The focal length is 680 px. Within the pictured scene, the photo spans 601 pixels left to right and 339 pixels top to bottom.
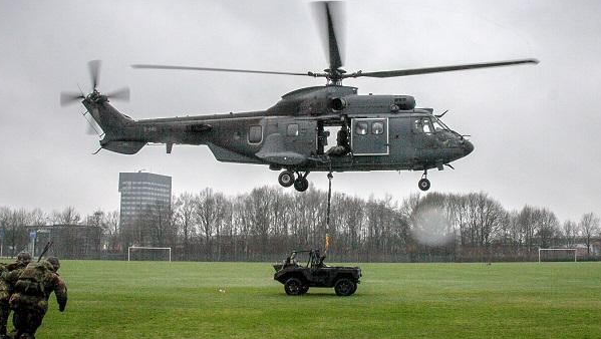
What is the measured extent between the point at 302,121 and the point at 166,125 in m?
5.05

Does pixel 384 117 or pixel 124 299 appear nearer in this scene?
pixel 384 117

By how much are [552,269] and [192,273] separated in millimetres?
35681

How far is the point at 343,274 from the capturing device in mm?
29750

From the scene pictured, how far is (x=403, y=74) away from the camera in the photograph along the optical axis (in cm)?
1982

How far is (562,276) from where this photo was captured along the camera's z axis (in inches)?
1994

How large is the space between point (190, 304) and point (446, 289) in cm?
1484

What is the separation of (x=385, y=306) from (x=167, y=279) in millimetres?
21984

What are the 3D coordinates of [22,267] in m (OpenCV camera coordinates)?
(-6.01, 2.12, 15.01)

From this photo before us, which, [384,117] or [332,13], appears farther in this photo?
[384,117]

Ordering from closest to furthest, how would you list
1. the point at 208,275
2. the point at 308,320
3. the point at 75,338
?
the point at 75,338 < the point at 308,320 < the point at 208,275

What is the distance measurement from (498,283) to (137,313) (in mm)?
24788

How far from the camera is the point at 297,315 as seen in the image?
22617 millimetres

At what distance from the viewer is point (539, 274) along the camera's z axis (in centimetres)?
5401

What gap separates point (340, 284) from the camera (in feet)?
97.9

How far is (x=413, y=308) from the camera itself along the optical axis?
24932mm

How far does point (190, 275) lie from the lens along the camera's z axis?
51029mm

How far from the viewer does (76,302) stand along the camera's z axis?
2665cm

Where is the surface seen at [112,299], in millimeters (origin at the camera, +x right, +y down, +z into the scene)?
(-7655, 5310, 28169)

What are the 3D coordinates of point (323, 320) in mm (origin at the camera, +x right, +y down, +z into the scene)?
(730, 4748, 21358)

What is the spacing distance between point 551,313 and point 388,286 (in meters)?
14.6

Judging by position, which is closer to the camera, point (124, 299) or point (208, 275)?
point (124, 299)

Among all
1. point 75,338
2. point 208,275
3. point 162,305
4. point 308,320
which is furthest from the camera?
point 208,275
